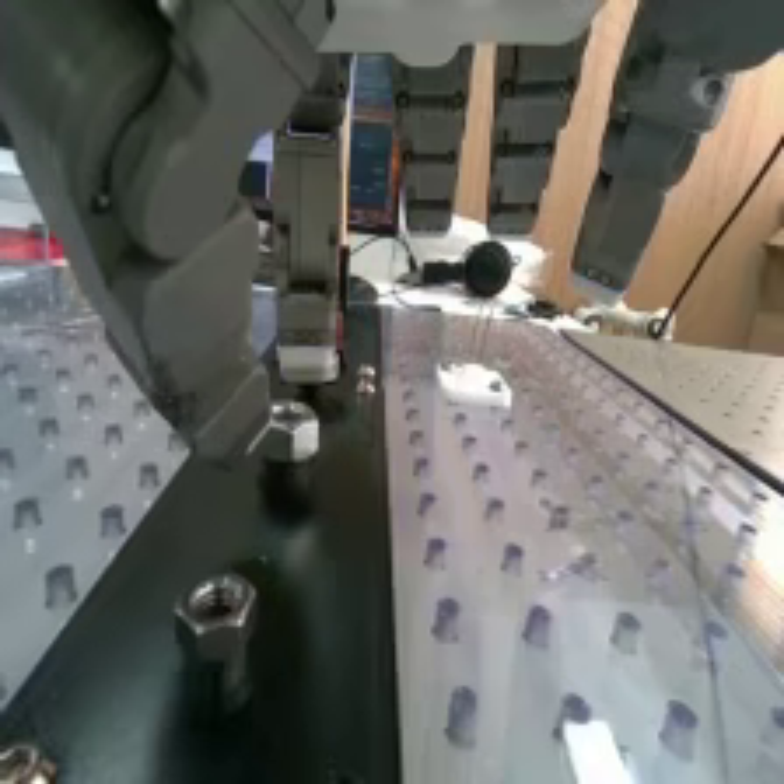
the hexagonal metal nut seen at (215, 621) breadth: 1.3 cm
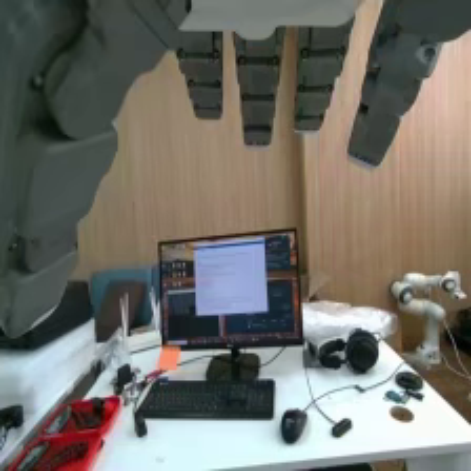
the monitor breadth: 52.9 cm
